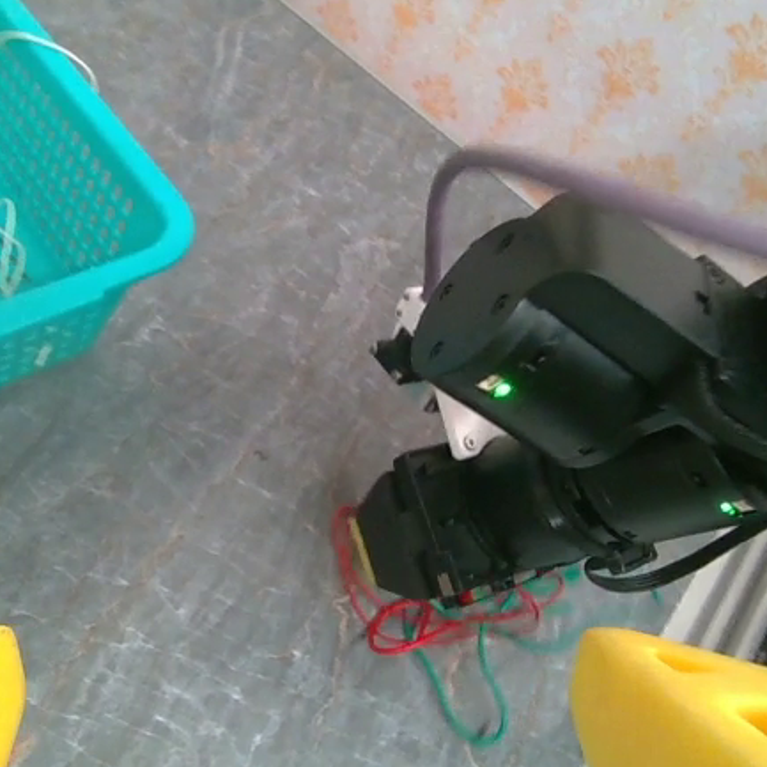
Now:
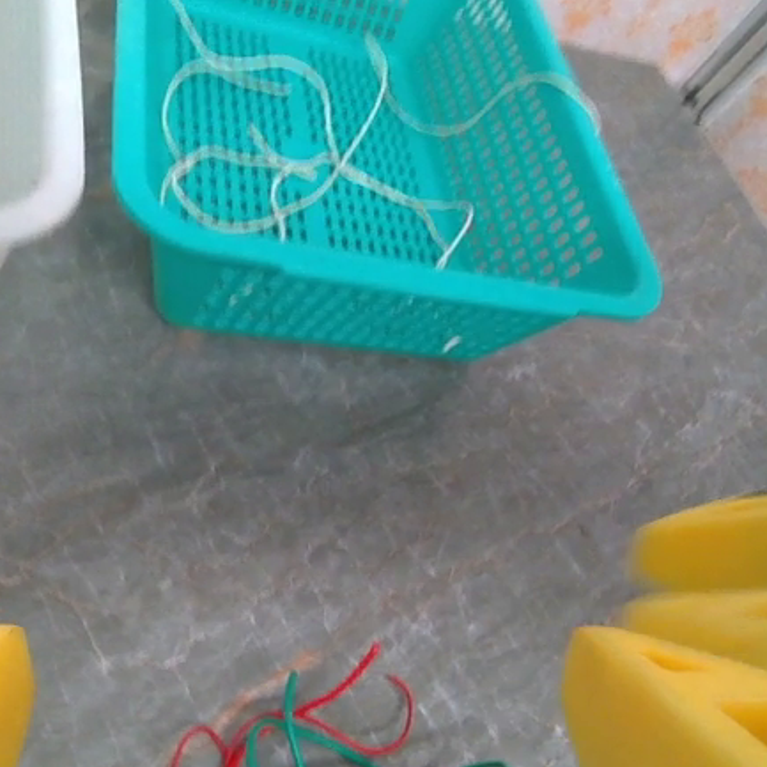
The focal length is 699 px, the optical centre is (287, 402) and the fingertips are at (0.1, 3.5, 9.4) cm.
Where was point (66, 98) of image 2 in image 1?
out of view
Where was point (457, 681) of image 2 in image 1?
[185, 669]
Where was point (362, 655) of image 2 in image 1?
[79, 706]
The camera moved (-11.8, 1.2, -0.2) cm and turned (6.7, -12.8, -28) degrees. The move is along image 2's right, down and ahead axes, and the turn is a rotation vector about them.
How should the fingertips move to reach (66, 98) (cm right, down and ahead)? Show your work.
Match in image 1: out of view, so can't triangulate
Depth by eye ≈ 26.2 cm
Right of the camera ≈ -8.4 cm
Down from the camera ≈ -11.5 cm
Offset = (right, down, depth) − fingertips = (-8.4, -11.5, 26.2) − (0.1, 3.5, 9.4) = (-8.5, -15.0, 16.8) cm
Between the fingers? no
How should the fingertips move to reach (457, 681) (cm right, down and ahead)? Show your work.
Match in image 1: (185, 669)
Lens distortion: small
Without the rotation = (185, 669) rotated by (-6.7, 12.8, 28) degrees = (199, 711)
Shift in x = 199 − 457 = -258 px
Pixels from centre = 199 − 287 = -88 px
Depth = (focal length × move right − pixels from centre × move ahead) ÷ shift = (699 × (-11.8) − (-88) × (-0.2)) ÷ (-258) = (-8248.2 − 17.6) ÷ (-258) = -8265.8 ÷ (-258) = 32.0 cm
Right of the camera = (x − centre x) × depth ÷ focal length = (457 − 287) × 32.0 ÷ 699 = 7.8 cm
Down from the camera = (y − centre y) × depth ÷ focal length = (681 − 402) × 32.0 ÷ 699 = 12.8 cm
Offset = (right, down, depth) − fingertips = (7.8, 12.8, 32.0) − (0.1, 3.5, 9.4) = (7.7, 9.3, 22.6) cm
Between the fingers? no
